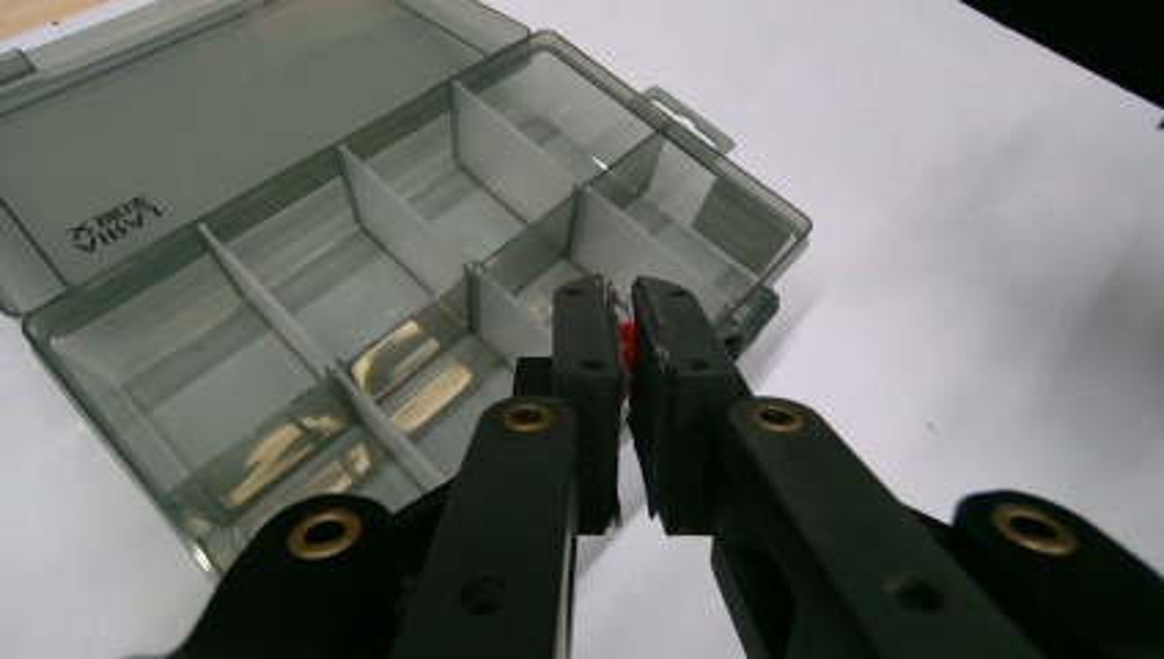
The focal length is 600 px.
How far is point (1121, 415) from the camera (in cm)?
23.7
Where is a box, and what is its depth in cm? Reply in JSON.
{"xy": [317, 185], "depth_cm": 19.3}
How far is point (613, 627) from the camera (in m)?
0.173
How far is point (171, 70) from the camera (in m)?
0.238
